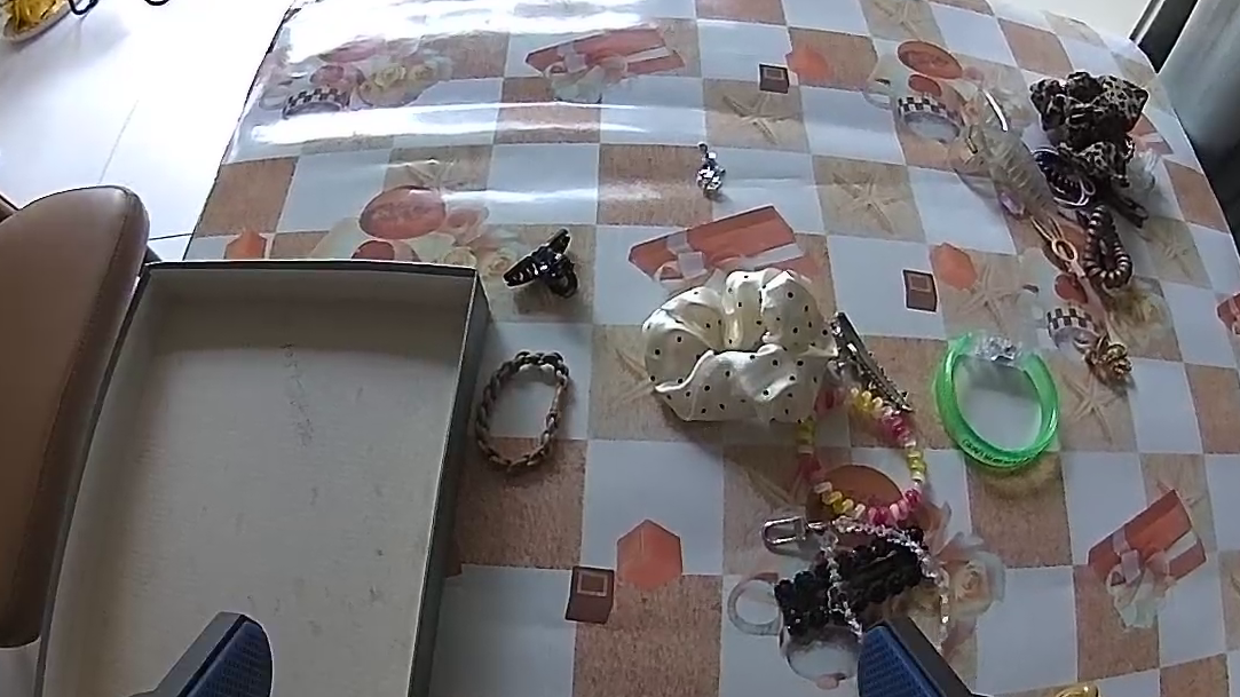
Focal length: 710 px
The distance from the camera to the cream polka-dot scrunchie @ (741, 345) comes out to 33 cm.
The true width of the cream polka-dot scrunchie @ (741, 345) is 9 cm.
